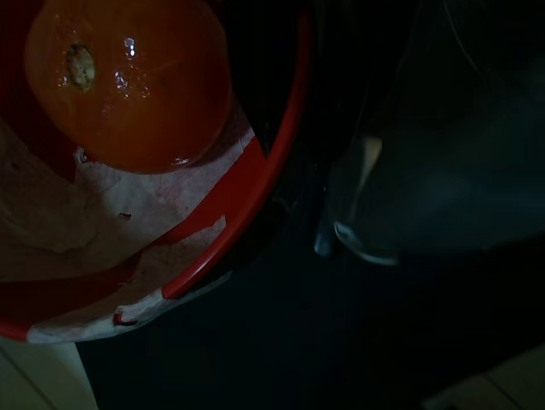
What's the distance to the spot at [491, 394] from the camera position (millimeters)? Return JSON. Answer: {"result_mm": 533}
What's the distance to the spot at [112, 215] from the camera position (millimeters)? Return JSON. Answer: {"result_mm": 150}
What's the distance to the spot at [273, 395] from the camera position (millimeters)? Return JSON. Answer: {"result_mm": 557}
What's the distance to the spot at [293, 327] from the camera position (millimeters)? Return JSON. Answer: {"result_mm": 571}
What's the distance to the spot at [169, 225] from the camera position (millimeters)? Return JSON. Answer: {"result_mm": 140}
What's the distance to the spot at [130, 217] from the camera position (millimeters)? Return JSON. Answer: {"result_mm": 145}
